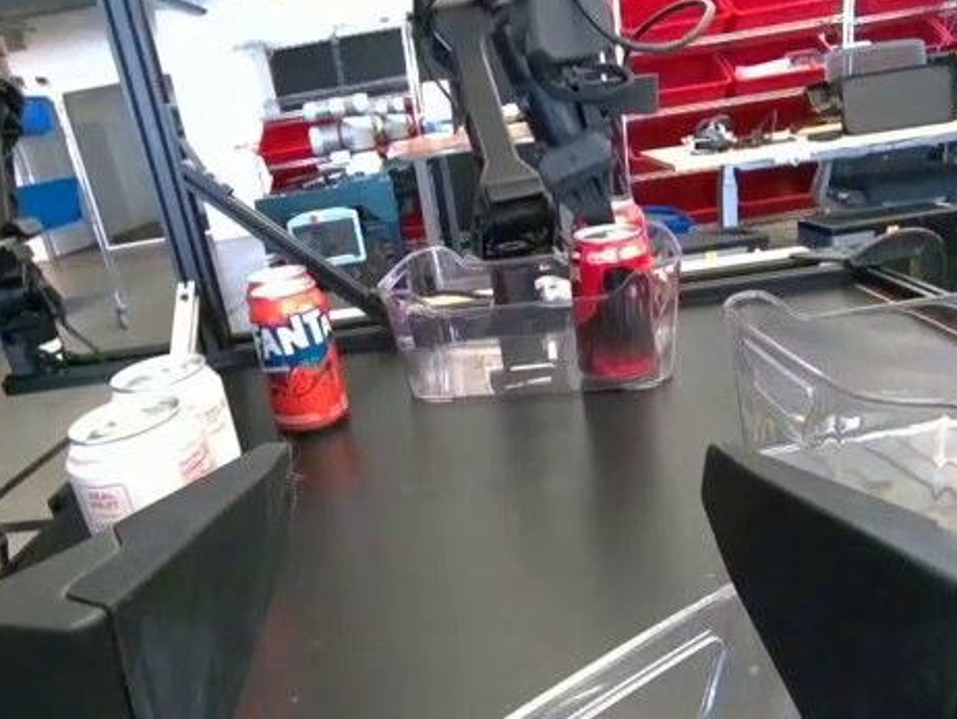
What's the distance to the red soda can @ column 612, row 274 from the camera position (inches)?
Looks like 21.1in.

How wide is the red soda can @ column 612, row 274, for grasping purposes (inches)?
2.4in

